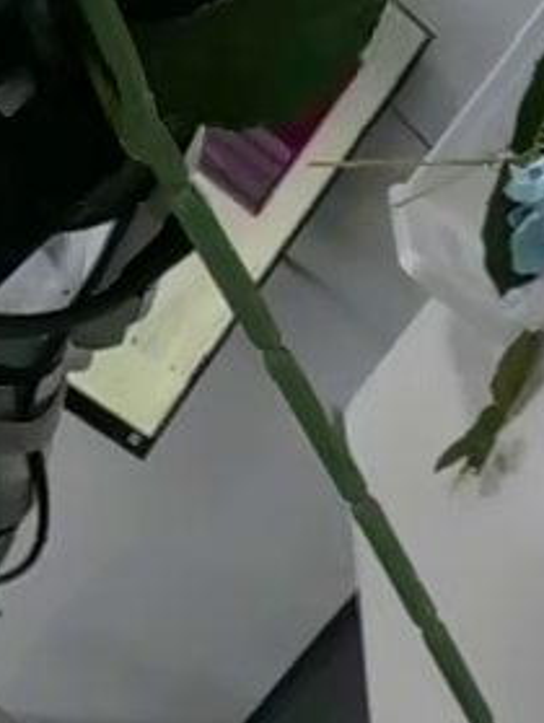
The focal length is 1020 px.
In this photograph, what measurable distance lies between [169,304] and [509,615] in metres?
1.659

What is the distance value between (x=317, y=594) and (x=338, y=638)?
15.3cm

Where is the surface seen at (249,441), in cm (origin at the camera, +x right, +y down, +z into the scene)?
(-5.7, 21.9, 275.9)

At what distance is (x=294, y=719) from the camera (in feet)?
9.149

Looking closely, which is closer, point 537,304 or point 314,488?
point 537,304

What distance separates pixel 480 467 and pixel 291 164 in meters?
1.596

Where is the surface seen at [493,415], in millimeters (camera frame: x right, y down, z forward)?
(162, 40, 741)

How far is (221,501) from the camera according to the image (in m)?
2.828

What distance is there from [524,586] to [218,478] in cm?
226.4

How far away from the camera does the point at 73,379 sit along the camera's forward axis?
207.0 centimetres

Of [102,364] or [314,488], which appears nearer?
[102,364]

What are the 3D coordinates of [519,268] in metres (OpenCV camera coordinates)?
(0.175, -0.065, 0.727)

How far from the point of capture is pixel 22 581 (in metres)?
2.908

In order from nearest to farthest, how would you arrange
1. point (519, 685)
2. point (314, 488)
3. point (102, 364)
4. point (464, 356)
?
1. point (519, 685)
2. point (464, 356)
3. point (102, 364)
4. point (314, 488)

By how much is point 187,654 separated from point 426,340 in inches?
87.12

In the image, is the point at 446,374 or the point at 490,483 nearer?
the point at 490,483

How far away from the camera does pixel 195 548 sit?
2.880m

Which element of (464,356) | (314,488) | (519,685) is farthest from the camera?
(314,488)

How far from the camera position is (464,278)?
0.789 metres

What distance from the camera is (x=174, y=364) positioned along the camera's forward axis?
2137 millimetres

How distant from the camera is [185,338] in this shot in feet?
7.071

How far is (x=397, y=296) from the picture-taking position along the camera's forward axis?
100.96 inches

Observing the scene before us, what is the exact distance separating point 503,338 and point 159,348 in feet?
4.768
